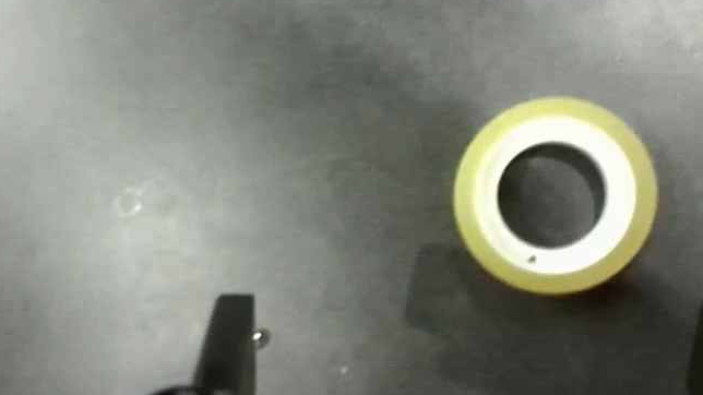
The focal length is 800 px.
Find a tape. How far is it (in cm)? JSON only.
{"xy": [568, 122], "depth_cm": 18.9}
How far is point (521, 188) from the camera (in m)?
0.202
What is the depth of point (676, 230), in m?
0.194
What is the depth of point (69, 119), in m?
0.232
